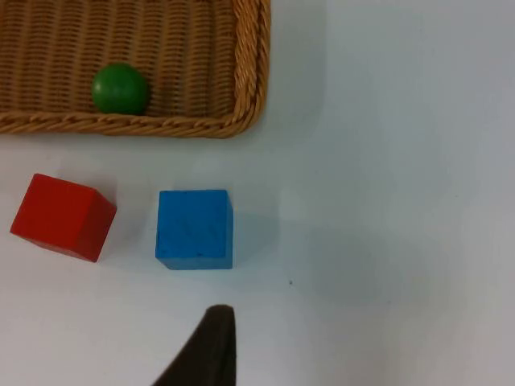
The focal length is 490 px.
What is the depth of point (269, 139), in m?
0.42
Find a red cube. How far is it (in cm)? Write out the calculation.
Position in the image: (63, 218)
Opposite edges: (52, 249), (77, 183)
Size in pixels = sqrt((77 - 52)**2 + (249 - 183)**2) = 71 px
Actual size ~ 5.0 cm
Depth = focal length * actual size / size in pixels = 490 * 5.0 / 71 = 34.5 cm
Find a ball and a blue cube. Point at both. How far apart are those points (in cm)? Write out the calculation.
Ball: pixel (119, 89), depth ~ 38.1 cm
Blue cube: pixel (195, 229), depth ~ 34.1 cm
Gap in the image plane ~ 12.4 cm
Depth gap = 38.1 - 34.1 = 4.0 cm
Straight-line distance = sqrt(gap in the image plane**2 + depth gap**2) = sqrt(12.4**2 + 4.0**2) = 13.0 cm
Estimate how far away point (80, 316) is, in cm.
37.7
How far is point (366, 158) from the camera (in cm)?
40.6
